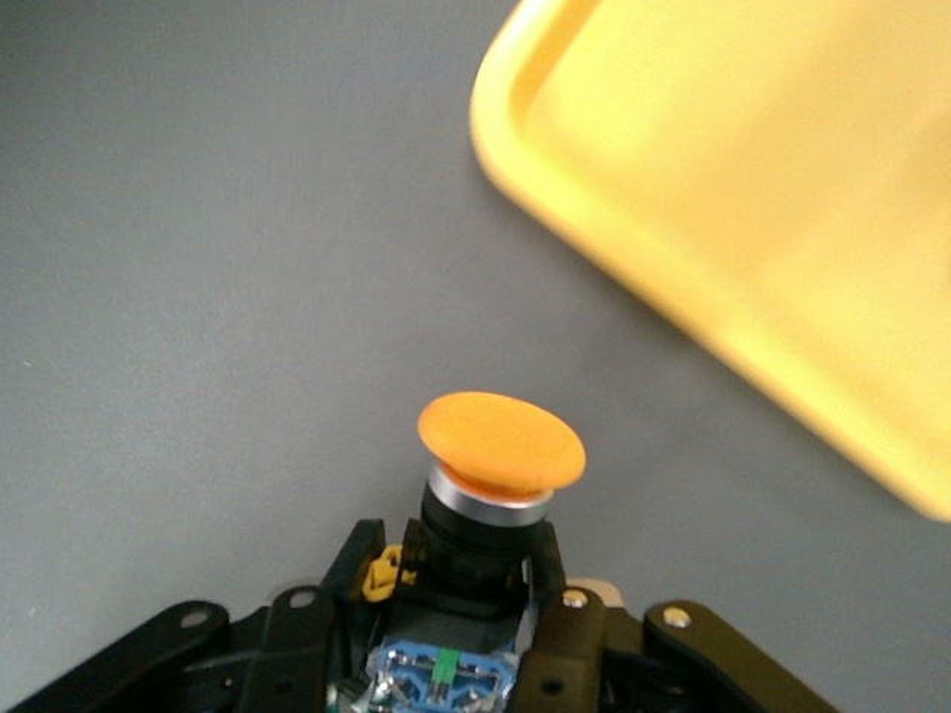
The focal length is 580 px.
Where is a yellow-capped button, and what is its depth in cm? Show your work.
Location: (500, 444)
Edges: (419, 418), (581, 472)
Size in the image = sqrt((581 - 419)**2 + (472 - 418)**2) = 171 px
Physical size ~ 3.9 cm
Distance from the camera = focal length * physical size / size in the image = 580 * 3.9 / 171 = 13.2 cm
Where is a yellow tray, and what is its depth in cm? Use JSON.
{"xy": [745, 156], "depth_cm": 25.6}
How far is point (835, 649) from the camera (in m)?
0.351
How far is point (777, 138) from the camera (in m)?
0.253
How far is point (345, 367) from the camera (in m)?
0.294
